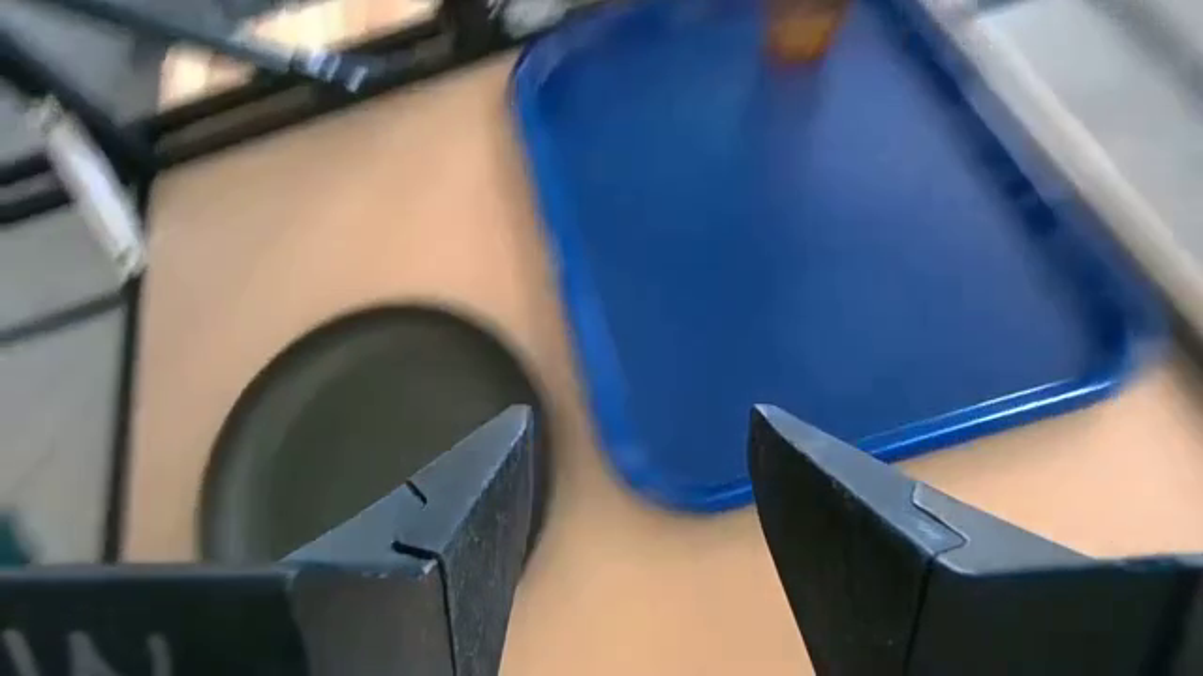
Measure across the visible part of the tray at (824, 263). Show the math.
Physical size ≈ 34.8 cm
Edge pixels: (561, 288), (1011, 159)
Apparent size = sqrt((1011 - 561)^2 + (288 - 159)^2) = 468 px
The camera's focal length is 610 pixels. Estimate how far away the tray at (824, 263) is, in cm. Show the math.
Depth = focal length * physical size / apparent size = 610 * 34.8 / 468 = 45.4 cm
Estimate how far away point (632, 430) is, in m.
0.42
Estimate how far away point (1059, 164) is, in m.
0.44
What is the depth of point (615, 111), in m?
0.55
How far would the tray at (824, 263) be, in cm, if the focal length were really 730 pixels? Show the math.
Depth = focal length * physical size / apparent size = 730 * 34.8 / 468 = 54.3 cm
